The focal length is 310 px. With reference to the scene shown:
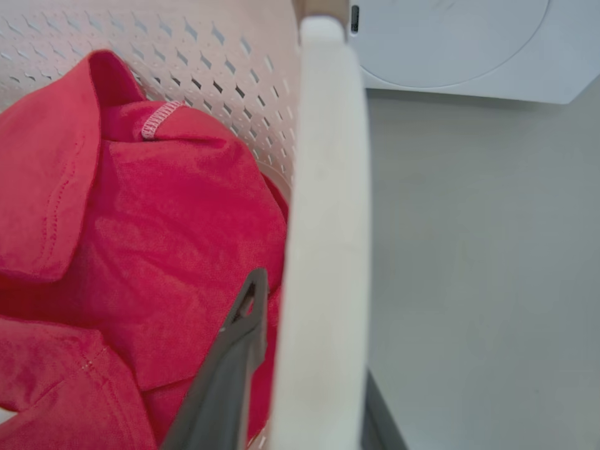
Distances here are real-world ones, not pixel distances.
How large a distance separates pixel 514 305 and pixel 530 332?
2.2 centimetres

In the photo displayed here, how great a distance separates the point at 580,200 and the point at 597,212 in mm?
15

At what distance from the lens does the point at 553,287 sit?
0.804ft

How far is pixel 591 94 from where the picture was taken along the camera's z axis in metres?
0.281

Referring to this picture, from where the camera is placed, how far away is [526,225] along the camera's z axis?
0.260 meters

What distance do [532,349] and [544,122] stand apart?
19.3 centimetres

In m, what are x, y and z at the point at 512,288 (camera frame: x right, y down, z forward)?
(0.170, 0.051, 0.248)

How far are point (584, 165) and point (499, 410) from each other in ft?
0.701

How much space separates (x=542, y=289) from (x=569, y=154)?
0.394 feet

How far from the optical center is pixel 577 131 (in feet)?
0.904

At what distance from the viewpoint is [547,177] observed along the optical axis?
268 millimetres

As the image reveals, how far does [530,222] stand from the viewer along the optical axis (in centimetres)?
26.0

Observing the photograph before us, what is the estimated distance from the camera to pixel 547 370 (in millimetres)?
227

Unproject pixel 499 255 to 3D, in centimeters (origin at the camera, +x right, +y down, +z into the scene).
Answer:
(16.1, 2.5, 25.4)

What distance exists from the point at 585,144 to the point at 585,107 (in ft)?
0.114

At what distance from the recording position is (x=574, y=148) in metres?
0.273

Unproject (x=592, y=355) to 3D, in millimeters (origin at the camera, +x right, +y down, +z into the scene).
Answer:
(220, 98, 226)

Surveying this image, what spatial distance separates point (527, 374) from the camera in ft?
0.749
